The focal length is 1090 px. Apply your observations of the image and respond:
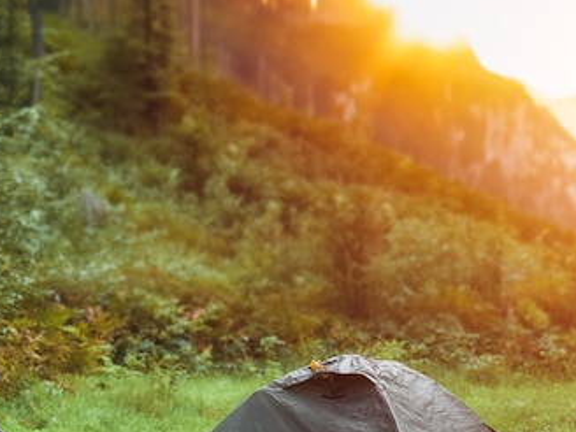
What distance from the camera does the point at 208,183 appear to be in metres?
34.1

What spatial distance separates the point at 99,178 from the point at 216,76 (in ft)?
72.5

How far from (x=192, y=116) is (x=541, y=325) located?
21103 mm

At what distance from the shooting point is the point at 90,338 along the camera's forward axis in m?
16.0

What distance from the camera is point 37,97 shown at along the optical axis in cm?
3379

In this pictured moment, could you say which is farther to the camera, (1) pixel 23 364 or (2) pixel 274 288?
(2) pixel 274 288

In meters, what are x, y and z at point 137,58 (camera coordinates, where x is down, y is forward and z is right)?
(-5.48, 38.04, -5.23)

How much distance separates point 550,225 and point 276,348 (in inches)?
1068

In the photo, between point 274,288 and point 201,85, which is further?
point 201,85

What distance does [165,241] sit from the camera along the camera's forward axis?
92.8 feet

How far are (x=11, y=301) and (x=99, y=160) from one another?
20.5 meters

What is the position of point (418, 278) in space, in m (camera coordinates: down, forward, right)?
(1.17, 20.72, 2.44)

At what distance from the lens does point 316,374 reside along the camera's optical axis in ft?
23.2

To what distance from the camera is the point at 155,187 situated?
113ft

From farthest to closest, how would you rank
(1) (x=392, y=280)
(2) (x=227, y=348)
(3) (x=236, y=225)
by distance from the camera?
(3) (x=236, y=225)
(1) (x=392, y=280)
(2) (x=227, y=348)

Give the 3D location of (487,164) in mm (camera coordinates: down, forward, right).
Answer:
(-3262, 71216, 12613)

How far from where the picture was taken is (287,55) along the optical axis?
77.8 m

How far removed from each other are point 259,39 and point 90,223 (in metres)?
53.2

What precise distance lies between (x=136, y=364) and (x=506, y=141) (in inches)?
2338

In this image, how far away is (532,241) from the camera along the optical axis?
36588mm

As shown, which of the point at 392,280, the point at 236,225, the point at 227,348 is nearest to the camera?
the point at 227,348

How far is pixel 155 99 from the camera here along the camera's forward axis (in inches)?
1501

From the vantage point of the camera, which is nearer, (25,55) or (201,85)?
(25,55)
